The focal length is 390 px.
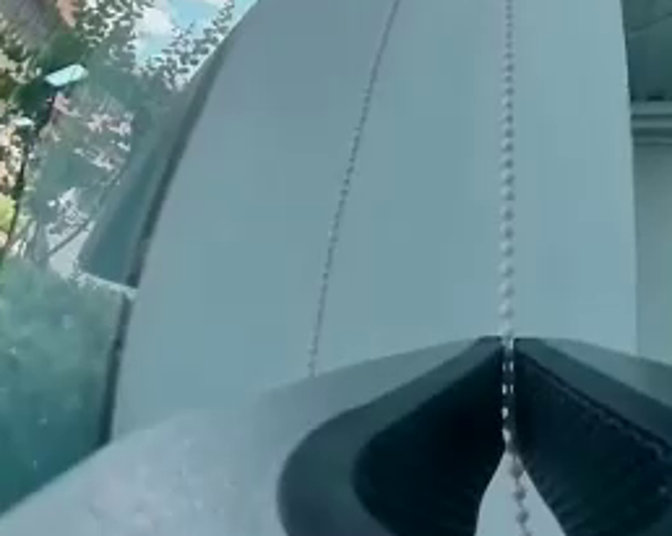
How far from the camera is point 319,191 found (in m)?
0.258

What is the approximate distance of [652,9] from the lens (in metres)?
1.254

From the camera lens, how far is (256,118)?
298mm

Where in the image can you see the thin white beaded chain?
(506, 217)

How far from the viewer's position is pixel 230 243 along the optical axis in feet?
0.928

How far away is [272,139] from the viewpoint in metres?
0.285

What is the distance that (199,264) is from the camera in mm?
294

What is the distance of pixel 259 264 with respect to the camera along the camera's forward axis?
267 mm

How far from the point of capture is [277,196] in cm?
27.2
